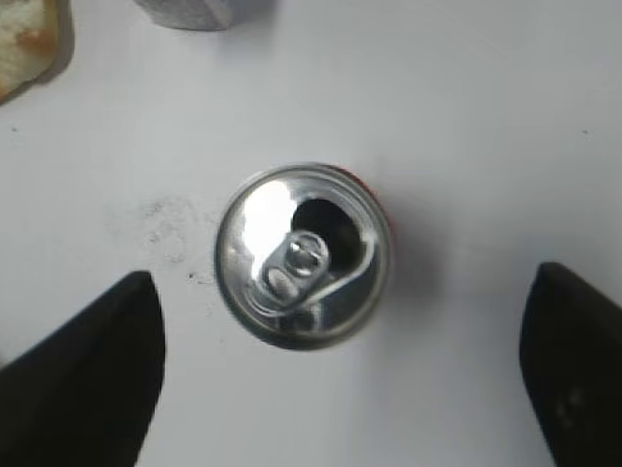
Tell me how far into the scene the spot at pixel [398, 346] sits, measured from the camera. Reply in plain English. Roughly 318 mm from the viewpoint.
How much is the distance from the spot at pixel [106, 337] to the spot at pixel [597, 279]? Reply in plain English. Around 274 mm, point to point.
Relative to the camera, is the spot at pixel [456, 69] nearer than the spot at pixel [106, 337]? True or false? False
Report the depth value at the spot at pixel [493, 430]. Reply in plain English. I'd estimate 318 mm.
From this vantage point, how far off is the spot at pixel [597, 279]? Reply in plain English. 310 mm from the camera.
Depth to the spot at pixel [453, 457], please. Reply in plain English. Depth: 320 mm.
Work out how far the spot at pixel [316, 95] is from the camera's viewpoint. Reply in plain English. 314 mm or so.
